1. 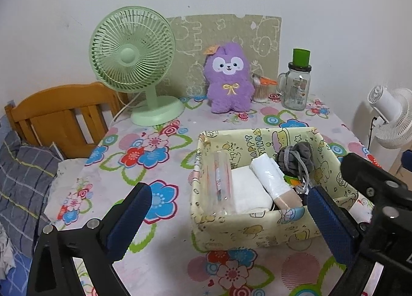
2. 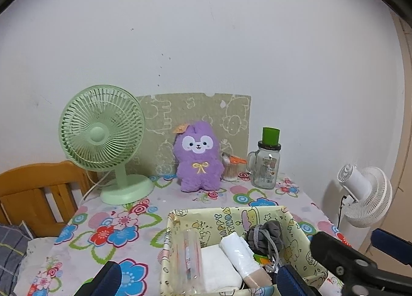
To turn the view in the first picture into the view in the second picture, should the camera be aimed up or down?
Up
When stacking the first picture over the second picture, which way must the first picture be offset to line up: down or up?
Down
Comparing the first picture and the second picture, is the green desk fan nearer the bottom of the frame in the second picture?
Yes
